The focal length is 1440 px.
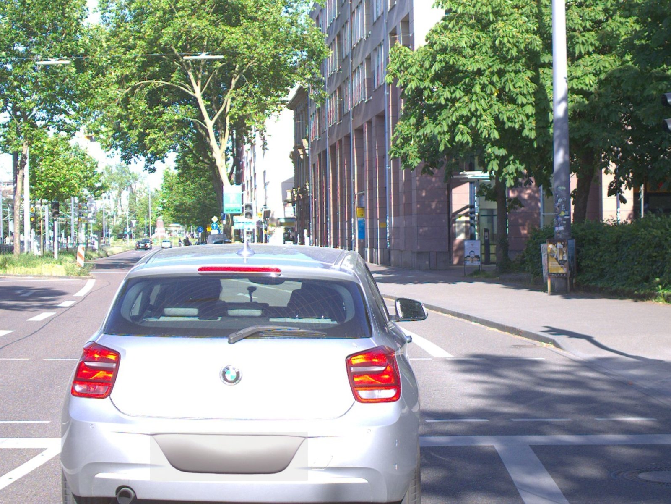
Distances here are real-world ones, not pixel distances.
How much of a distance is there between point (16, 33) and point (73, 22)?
7.96ft

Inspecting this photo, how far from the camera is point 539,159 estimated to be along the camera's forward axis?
37043mm

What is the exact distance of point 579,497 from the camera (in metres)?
8.33

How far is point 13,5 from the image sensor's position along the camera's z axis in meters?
60.1

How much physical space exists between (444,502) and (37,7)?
52.7 metres

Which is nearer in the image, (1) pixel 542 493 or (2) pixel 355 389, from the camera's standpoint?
(2) pixel 355 389

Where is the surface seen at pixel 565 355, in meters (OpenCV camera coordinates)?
(2.95, 1.31, 18.50)

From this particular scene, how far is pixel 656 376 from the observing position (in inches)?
614

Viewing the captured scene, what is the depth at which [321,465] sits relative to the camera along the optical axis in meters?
6.32

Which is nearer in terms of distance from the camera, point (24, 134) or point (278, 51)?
point (24, 134)

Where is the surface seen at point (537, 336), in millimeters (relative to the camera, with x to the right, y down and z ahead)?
(3046, 1265, 21742)

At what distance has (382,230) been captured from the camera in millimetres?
74878

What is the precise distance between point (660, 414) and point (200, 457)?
6900 mm

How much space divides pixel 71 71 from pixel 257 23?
20.9m

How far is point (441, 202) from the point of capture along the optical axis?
58039mm

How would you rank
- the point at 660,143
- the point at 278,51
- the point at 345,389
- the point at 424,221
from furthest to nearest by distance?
the point at 278,51 → the point at 424,221 → the point at 660,143 → the point at 345,389

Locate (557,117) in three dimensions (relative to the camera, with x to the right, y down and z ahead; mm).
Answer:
(5501, -3312, 35713)

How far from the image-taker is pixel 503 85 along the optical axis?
35.4 m

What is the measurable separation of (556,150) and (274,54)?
38715mm

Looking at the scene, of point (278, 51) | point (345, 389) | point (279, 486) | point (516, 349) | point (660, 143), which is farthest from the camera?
point (278, 51)

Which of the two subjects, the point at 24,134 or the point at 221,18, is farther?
the point at 221,18

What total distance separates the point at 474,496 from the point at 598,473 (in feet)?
3.93

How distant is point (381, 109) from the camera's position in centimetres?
7413
